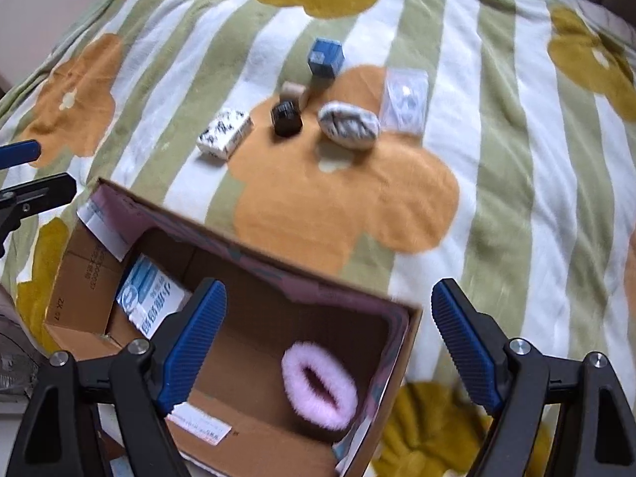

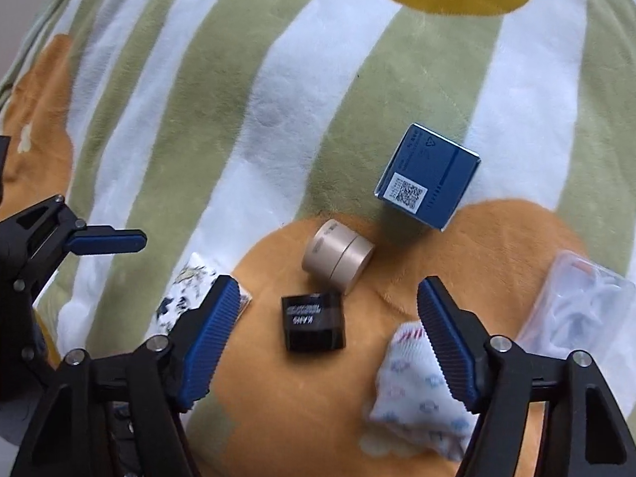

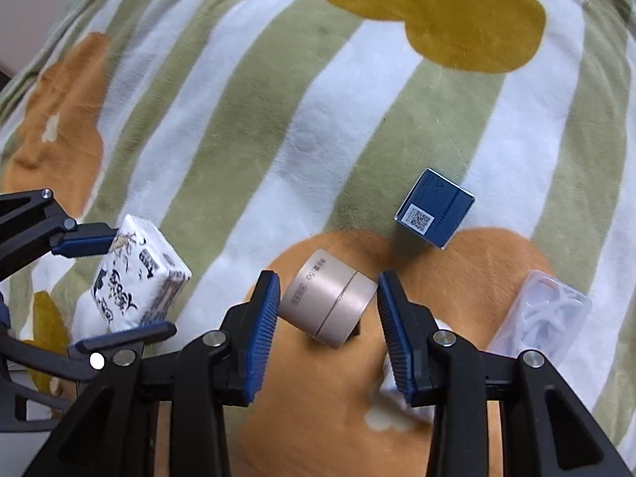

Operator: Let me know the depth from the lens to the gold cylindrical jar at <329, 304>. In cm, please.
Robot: 10.7 cm.
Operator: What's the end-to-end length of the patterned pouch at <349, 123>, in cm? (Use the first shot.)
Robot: 6.8 cm.
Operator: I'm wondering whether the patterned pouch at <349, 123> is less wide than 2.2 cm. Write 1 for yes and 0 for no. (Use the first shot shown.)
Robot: 0
